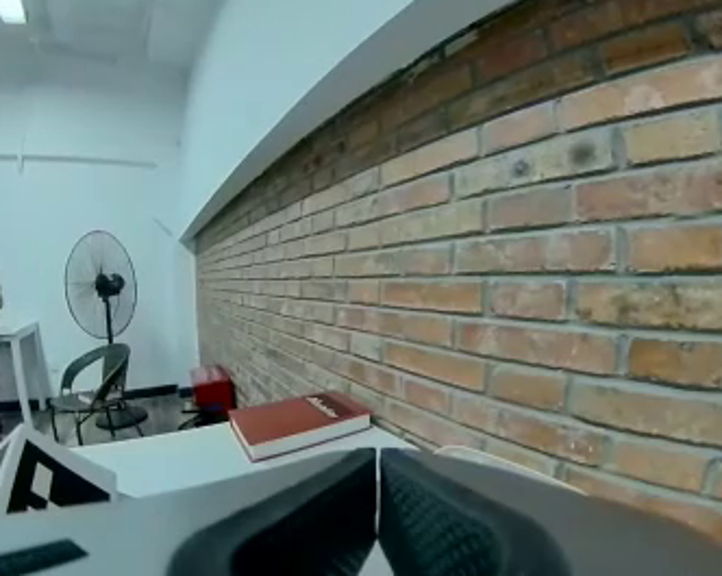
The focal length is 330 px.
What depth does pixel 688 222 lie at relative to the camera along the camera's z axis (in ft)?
0.752

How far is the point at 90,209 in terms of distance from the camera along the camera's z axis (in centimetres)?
225.3

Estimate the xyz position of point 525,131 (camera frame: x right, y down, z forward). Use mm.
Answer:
(213, -205, 371)

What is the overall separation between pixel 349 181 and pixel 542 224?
0.460 meters

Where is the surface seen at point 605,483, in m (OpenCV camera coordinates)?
(0.280, 0.234, 0.294)

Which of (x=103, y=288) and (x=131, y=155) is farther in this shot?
(x=131, y=155)

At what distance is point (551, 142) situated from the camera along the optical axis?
1.130ft

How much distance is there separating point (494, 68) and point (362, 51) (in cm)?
20.8

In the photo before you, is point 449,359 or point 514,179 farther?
point 449,359

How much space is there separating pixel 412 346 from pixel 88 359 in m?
2.230

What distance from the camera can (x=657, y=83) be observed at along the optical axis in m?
0.232

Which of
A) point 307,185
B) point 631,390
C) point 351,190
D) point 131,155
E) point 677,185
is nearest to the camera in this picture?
point 677,185

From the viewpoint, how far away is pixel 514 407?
0.402 meters

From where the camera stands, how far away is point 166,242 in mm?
2565

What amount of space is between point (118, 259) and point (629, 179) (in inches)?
113.78

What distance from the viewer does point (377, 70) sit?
0.506 m

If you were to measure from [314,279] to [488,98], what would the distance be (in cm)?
59.5

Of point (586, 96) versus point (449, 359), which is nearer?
point (586, 96)

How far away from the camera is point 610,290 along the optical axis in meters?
0.301

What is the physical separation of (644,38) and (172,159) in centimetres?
313.8

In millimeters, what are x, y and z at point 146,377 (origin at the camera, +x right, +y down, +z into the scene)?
(-1822, 764, 2515)

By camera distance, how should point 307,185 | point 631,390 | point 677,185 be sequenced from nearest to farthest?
point 677,185 < point 631,390 < point 307,185

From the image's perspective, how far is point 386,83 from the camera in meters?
0.592
